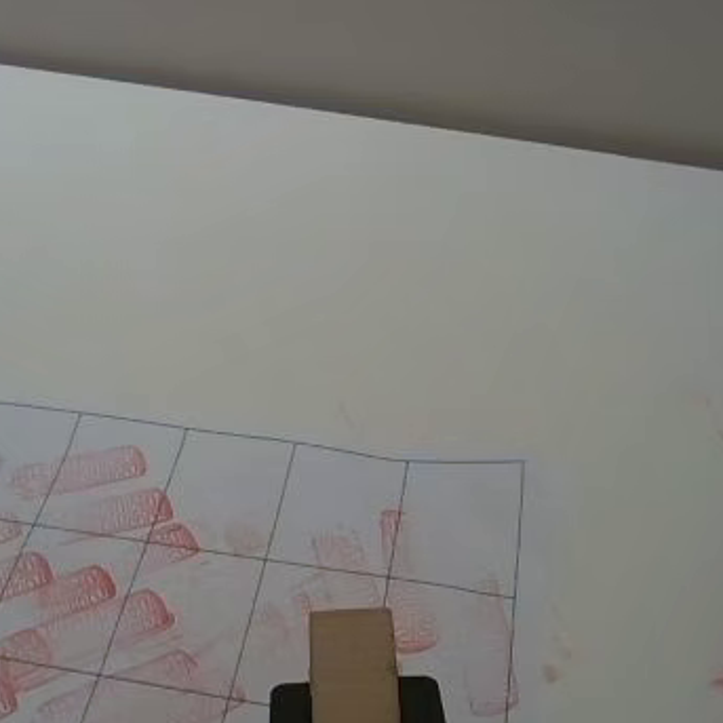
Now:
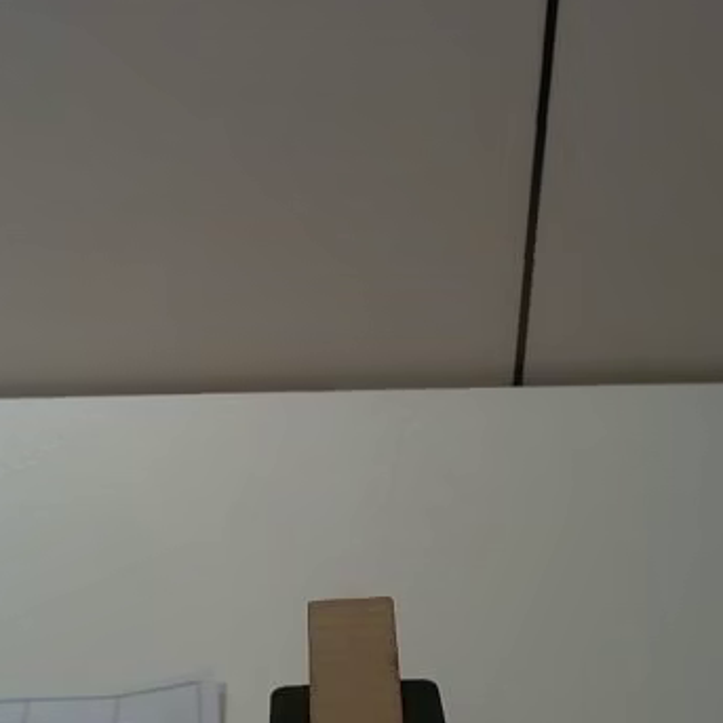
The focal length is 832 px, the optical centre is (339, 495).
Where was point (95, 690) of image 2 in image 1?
[380, 447]
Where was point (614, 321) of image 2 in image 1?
out of view
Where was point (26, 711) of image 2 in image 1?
[291, 454]
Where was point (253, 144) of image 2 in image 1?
out of view
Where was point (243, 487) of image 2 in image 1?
[566, 247]
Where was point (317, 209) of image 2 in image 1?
out of view
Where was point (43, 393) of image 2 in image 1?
[296, 106]
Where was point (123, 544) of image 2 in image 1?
[414, 285]
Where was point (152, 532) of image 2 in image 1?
[451, 277]
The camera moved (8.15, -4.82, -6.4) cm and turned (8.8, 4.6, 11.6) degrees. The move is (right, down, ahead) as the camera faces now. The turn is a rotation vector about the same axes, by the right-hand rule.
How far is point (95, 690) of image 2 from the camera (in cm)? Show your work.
In image 1: (380, 447)
Lens distortion: small
With the camera's turn undone = (380, 447) rotated by (-8.8, -4.6, -11.6) degrees = (316, 574)
Parallax in x = 316 - 95 = 221 px
Pixels from centre = 316 - 339 = -23 px
Depth = (focal length * move right - pixels from centre * move ahead) / parallax = (832 * 8.15 - (-23) * (-6.4)) / 221 = (6780.8 - 147.2) / 221 = 6633.6 / 221 = 30.0 cm
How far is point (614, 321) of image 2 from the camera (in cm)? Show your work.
In image 1: out of view, so can't triangulate
Estimated depth ~ 39.2 cm
